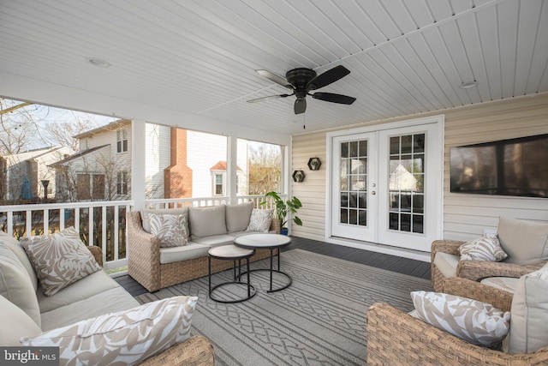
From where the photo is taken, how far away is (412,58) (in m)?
2.43

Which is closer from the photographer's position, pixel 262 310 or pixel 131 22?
pixel 131 22

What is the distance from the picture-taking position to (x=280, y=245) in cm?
301

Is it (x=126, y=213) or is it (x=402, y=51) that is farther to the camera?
(x=126, y=213)

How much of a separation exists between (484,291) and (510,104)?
11.0 feet

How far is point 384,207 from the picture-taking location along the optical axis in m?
4.83

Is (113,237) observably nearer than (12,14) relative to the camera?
No

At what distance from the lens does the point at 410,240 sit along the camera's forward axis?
14.9 ft

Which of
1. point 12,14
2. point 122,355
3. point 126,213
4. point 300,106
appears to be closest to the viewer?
point 122,355

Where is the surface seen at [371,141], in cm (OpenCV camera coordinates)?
(189, -82, 499)

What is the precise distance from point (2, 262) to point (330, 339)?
2143mm

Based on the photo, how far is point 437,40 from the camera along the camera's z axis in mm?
2119

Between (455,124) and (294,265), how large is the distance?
10.9 feet

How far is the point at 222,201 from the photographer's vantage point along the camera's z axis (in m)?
5.01

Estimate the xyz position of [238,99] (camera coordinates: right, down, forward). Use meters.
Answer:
(-0.50, -1.17, 3.61)

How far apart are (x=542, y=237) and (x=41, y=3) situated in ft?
14.0

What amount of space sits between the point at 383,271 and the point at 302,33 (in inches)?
129

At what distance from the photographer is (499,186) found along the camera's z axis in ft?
11.2

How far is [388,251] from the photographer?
4621 millimetres

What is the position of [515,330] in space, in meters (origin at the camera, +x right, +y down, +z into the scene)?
(0.94, 0.57, 0.99)

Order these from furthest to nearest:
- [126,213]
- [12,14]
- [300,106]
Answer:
[126,213], [300,106], [12,14]

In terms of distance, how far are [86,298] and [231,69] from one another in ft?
7.70

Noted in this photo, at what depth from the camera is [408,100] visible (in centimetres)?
366
